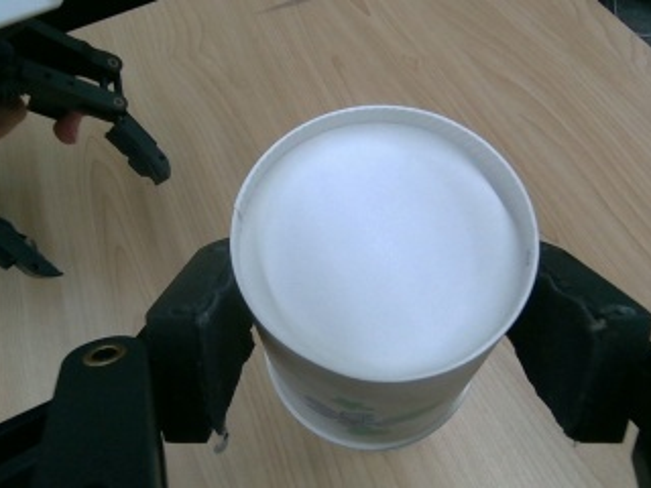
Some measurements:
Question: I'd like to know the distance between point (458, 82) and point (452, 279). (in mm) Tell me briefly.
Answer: The direct distance between point (458, 82) and point (452, 279) works out to 337mm.

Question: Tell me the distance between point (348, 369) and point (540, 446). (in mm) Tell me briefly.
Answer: Between point (348, 369) and point (540, 446), the distance is 232mm.

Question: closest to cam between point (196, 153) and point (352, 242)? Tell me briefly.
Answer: Of point (196, 153) and point (352, 242), nearest the camera position is point (352, 242).

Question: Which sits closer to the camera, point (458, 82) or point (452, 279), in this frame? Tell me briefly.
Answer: Looking at point (458, 82) and point (452, 279), the camera sits closer to point (452, 279).

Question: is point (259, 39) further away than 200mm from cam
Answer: yes

